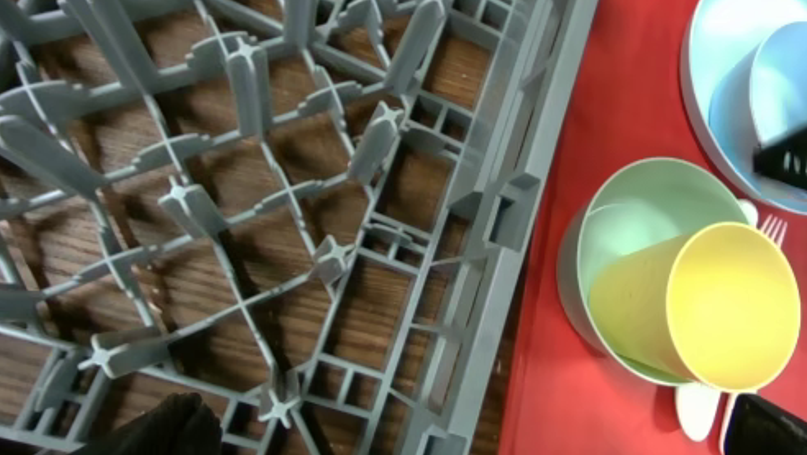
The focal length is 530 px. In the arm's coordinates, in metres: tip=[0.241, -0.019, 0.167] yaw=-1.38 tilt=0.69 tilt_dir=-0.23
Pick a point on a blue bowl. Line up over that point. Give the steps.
Blue bowl: pixel (730, 48)
Spot straight below the gripper: (352, 357)
Error right in the picture ≈ 0.250 m
Error up in the picture ≈ 0.210 m
Picture right, in the arm's axes = (cos(yaw), sin(yaw)) = (cos(-1.38), sin(-1.38)) = (0.190, -0.982)
Picture up, in the arm's axes = (-sin(yaw), cos(yaw)) = (0.982, 0.190)
Move = error right · picture right + error up · picture up = 0.250 · (0.190, -0.982) + 0.210 · (0.982, 0.190) = (0.254, -0.206) m
Target = tip + move = (0.241, -0.019) + (0.254, -0.206) = (0.495, -0.225) m
Distance to move = √(0.254² + (-0.206)²) = 0.327 m
Lined up already (within 0.02 m)? 0.327 ≥ 0.02, so no
